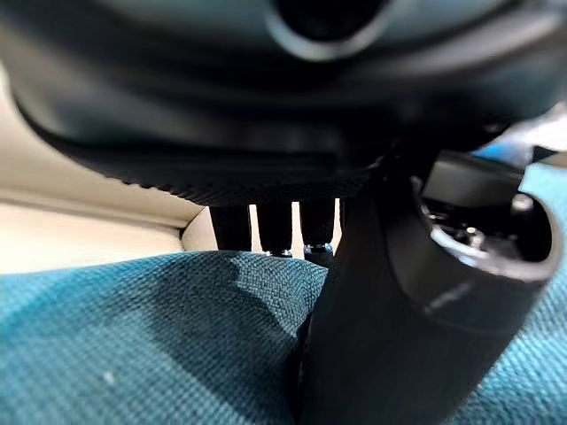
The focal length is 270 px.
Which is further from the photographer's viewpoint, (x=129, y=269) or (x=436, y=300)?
(x=129, y=269)

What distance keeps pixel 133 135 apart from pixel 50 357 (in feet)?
0.170

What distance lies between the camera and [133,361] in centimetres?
6.2

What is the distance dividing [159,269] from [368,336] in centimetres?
6.1

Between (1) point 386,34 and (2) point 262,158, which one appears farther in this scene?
(2) point 262,158

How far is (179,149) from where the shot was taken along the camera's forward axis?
0.059m

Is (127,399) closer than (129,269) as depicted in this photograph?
Yes

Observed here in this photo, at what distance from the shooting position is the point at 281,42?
4.2cm

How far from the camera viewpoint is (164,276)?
0.079 meters

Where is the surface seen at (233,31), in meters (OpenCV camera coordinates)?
(-0.010, -0.029, 0.041)

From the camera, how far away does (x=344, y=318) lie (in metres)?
0.061

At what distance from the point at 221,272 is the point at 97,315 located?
3.2 cm

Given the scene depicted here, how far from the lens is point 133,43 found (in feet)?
0.137

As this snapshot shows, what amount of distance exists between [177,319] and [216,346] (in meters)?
0.013

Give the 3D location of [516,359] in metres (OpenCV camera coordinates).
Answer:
(0.063, 0.039, 0.077)

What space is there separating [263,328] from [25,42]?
76mm

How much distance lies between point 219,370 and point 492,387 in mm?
73

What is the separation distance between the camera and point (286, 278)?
0.093 m

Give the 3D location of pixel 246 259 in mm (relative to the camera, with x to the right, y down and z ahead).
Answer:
(-17, 13, 92)

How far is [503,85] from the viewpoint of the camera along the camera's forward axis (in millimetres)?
48

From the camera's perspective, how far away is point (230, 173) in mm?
67
